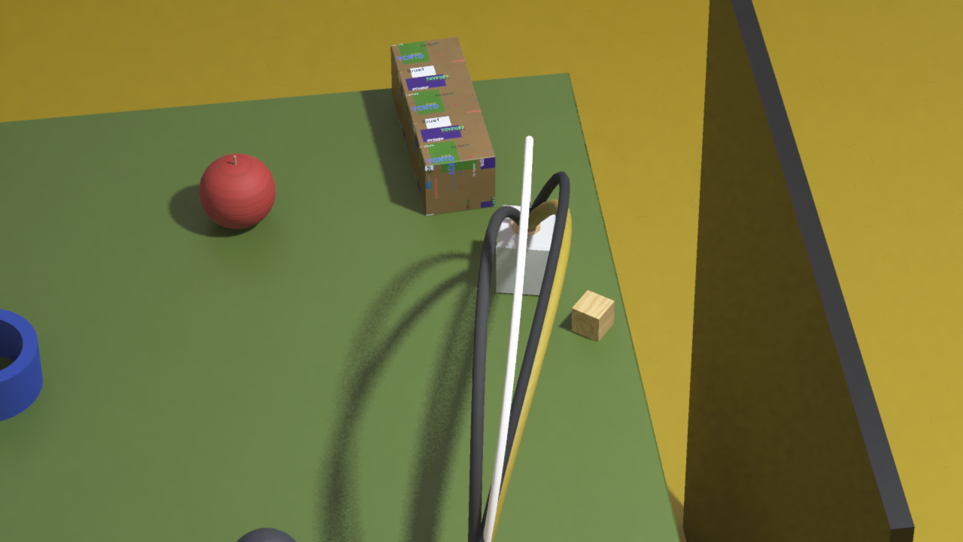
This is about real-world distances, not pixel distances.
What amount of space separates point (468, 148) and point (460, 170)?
0.076 ft

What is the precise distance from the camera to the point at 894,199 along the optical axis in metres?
4.312

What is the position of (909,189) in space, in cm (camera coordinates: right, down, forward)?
(55.8, -10.6, 432.6)

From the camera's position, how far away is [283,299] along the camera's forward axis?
123.50 inches

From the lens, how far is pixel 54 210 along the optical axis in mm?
3233

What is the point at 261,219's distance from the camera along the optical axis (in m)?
3.194

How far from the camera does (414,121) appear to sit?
10.592 feet

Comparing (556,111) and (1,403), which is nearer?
(1,403)

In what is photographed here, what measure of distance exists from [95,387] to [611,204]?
1375 millimetres

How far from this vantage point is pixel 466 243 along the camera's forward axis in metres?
3.194

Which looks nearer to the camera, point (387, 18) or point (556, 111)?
point (556, 111)

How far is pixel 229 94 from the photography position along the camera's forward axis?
4.478 meters

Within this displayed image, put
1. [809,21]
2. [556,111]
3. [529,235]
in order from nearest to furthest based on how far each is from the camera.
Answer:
[529,235]
[556,111]
[809,21]

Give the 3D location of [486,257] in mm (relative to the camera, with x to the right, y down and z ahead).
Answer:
(4, -12, 2842)

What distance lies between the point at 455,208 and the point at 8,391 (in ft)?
1.609

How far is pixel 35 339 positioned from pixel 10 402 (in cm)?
6.3

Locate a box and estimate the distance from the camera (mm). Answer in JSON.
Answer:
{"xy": [443, 126], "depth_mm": 3223}

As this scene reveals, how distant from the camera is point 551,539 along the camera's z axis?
114.49 inches
